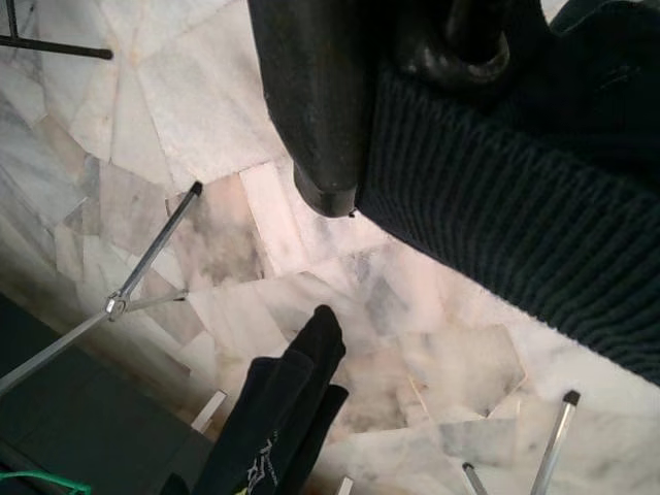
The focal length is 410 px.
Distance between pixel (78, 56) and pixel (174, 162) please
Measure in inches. 13.2
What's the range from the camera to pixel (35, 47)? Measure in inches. 34.1
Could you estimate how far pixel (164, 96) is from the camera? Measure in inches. 38.1
